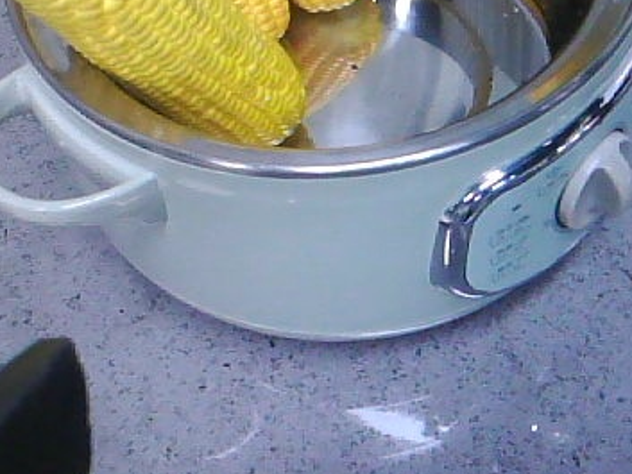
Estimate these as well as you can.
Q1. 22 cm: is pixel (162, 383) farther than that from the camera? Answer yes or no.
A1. yes

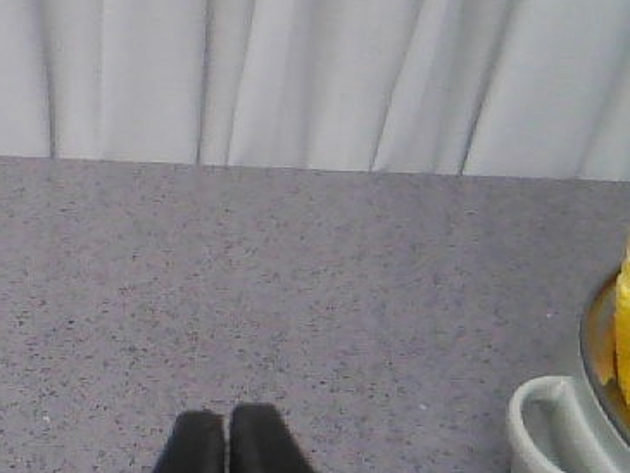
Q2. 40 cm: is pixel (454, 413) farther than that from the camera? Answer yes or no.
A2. yes

